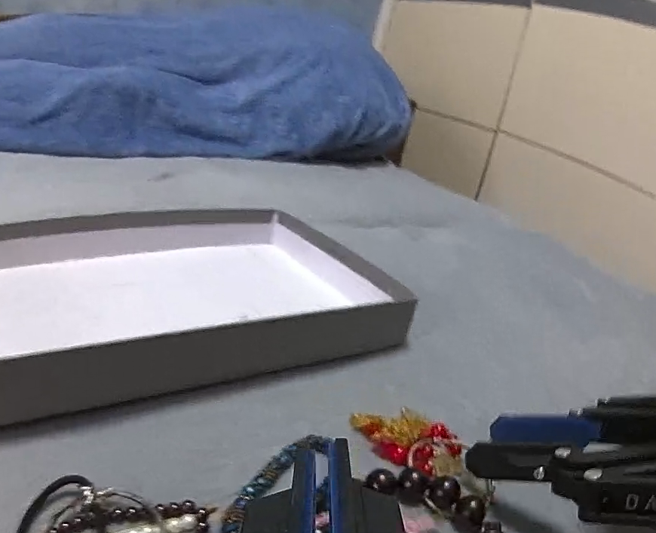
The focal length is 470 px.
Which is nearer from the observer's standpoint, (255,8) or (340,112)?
(340,112)

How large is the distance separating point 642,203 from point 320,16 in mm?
1057

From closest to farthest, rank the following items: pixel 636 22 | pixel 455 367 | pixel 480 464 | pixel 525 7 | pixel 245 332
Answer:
pixel 480 464
pixel 245 332
pixel 455 367
pixel 636 22
pixel 525 7

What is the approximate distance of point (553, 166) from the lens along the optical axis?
1.327 metres

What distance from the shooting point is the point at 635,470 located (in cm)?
12.9

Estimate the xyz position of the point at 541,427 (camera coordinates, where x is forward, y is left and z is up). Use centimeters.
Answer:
(20.4, -10.7, -7.6)

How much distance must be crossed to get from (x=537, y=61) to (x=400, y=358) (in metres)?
1.438

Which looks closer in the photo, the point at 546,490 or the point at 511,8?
the point at 546,490

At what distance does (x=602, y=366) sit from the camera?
14.36 inches

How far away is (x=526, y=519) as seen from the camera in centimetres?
18.2

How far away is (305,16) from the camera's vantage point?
1213mm

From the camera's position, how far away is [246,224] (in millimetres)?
424

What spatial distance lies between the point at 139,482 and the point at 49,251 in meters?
0.231

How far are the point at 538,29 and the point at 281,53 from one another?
2.982 feet

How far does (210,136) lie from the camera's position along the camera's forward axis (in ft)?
3.077

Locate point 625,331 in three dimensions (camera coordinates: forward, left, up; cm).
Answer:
(46.1, -34.9, -6.2)

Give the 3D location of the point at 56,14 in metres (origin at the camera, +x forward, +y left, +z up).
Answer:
(0.944, 0.695, 0.701)

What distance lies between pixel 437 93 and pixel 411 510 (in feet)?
5.850

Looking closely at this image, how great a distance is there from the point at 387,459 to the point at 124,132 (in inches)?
34.00

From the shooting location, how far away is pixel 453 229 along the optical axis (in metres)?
0.705

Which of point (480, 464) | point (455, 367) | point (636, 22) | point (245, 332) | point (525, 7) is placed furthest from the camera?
point (525, 7)

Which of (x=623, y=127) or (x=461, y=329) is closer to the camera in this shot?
(x=461, y=329)

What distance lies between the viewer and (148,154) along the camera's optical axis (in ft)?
2.876
